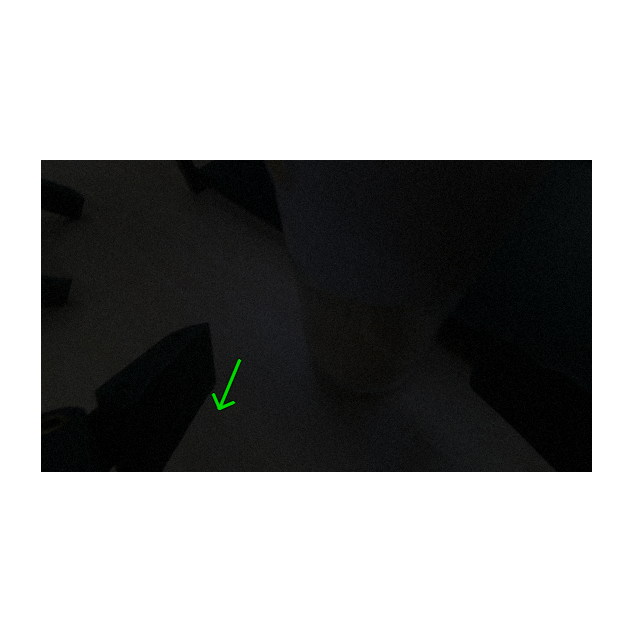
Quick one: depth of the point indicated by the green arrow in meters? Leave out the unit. 0.138
